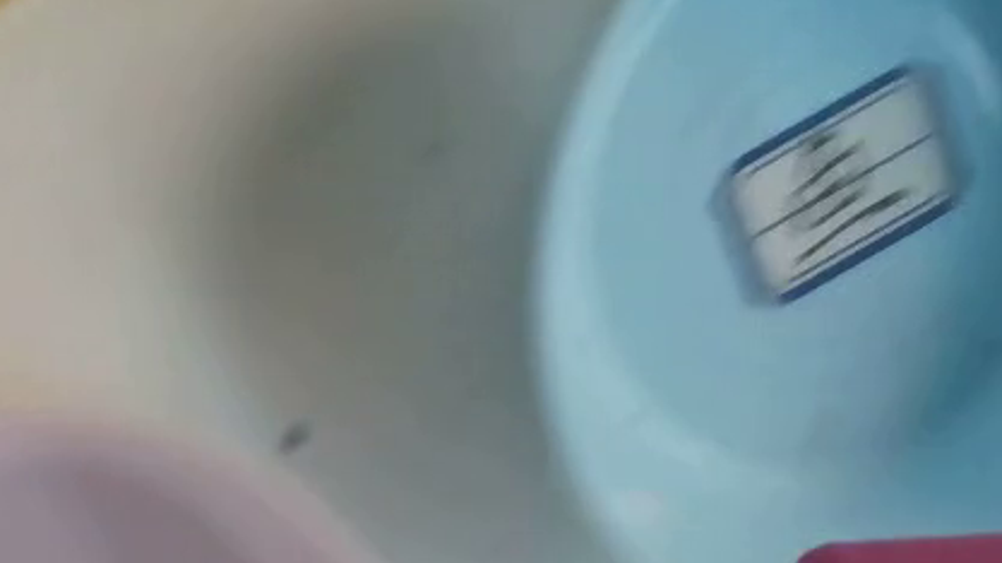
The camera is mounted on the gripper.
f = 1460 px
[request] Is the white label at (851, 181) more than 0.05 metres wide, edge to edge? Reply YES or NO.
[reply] NO
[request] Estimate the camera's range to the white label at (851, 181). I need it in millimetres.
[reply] 239 millimetres
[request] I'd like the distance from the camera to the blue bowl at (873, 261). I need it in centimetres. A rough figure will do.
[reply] 25 centimetres
